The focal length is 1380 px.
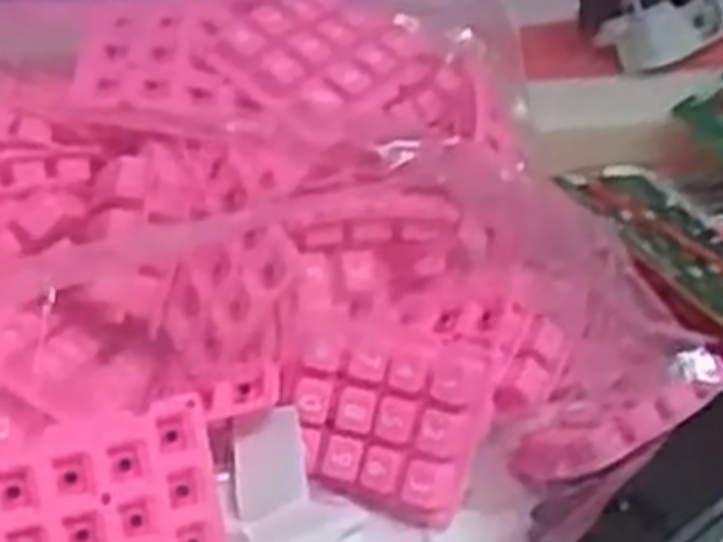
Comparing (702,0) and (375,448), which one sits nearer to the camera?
(375,448)

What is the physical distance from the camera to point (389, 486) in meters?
0.382

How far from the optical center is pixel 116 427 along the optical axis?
0.352 meters

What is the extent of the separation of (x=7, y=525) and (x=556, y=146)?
0.818ft

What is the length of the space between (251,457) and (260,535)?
0.078 feet

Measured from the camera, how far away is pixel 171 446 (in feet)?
1.203

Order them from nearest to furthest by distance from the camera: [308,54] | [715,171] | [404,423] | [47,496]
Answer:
1. [47,496]
2. [404,423]
3. [308,54]
4. [715,171]

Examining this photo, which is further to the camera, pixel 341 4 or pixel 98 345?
pixel 341 4

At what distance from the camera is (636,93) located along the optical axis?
1.733 ft

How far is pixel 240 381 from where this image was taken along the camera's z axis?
1.269 ft

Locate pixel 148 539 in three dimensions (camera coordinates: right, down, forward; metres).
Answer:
(-0.055, 0.069, 0.355)

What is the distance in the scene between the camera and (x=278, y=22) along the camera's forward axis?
431 millimetres

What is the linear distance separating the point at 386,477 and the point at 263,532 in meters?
0.037

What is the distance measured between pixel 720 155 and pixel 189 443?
23.0cm

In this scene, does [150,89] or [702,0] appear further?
[702,0]

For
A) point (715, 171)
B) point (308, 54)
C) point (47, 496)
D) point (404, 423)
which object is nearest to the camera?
point (47, 496)

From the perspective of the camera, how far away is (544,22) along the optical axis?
54.3cm

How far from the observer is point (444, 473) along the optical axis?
37.9 cm

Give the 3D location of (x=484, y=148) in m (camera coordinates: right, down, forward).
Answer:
(0.038, -0.038, 0.425)

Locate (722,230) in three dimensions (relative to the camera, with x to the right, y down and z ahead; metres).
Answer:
(0.125, -0.014, 0.475)

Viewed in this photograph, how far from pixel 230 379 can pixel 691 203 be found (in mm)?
188

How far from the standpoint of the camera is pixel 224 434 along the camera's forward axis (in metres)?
0.400

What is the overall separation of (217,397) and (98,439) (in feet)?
0.140
